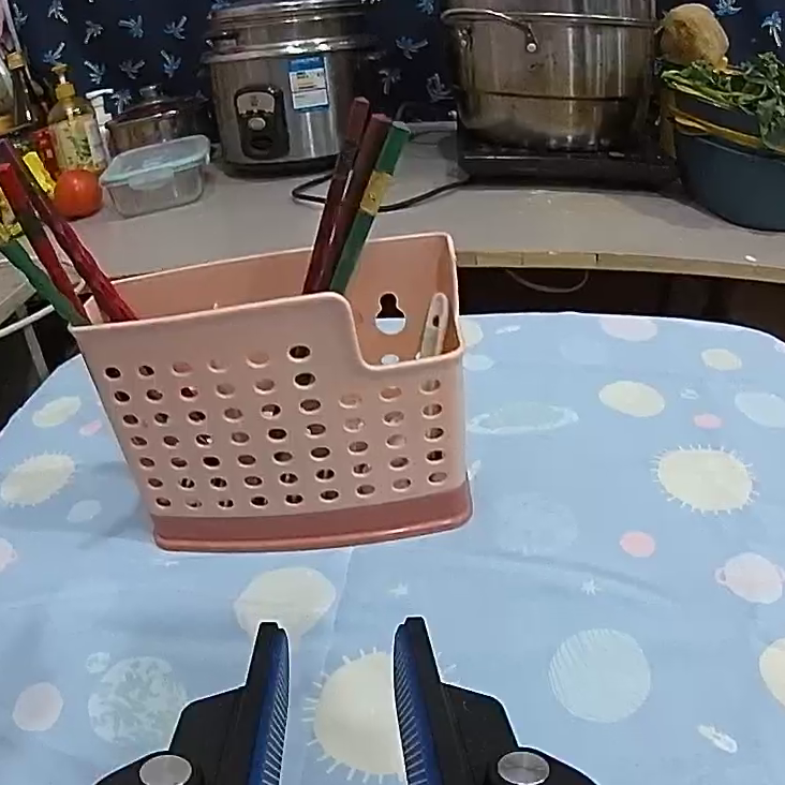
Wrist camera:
**Question:** I need the actual distance from the tomato at [75, 188] to the pink slotted holder at [271, 415], not the on-screen one.
**Answer:** It comes to 73.8 cm.

**Question:** Can I get the width of the pink slotted holder at [271, 415]?
**Answer:** Best guess: 17.9 cm.

**Question:** Estimate the camera's range to the tomato at [75, 188].
**Answer:** Approximately 83.9 cm.

